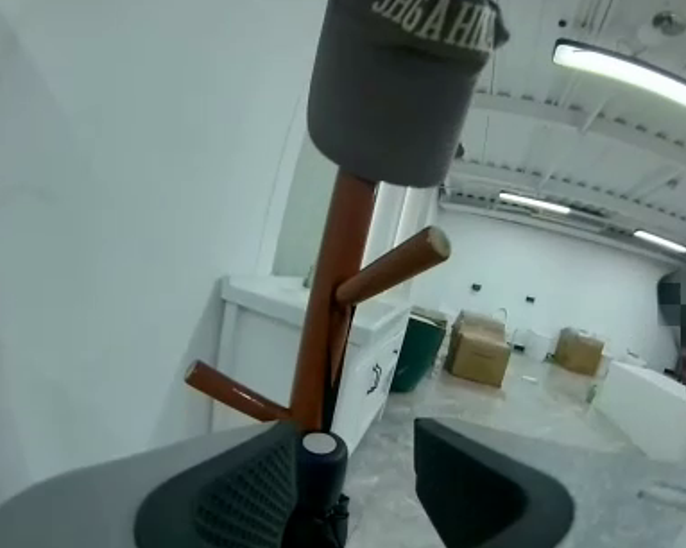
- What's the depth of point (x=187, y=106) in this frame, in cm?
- 58.9 cm
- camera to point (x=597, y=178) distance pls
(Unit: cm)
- 284.5 cm
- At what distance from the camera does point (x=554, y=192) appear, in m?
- 3.446 m
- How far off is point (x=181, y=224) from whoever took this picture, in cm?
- 67.8 cm
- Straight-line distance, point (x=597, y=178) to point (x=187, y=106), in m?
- 4.693 m
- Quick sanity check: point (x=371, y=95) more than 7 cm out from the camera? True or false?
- True
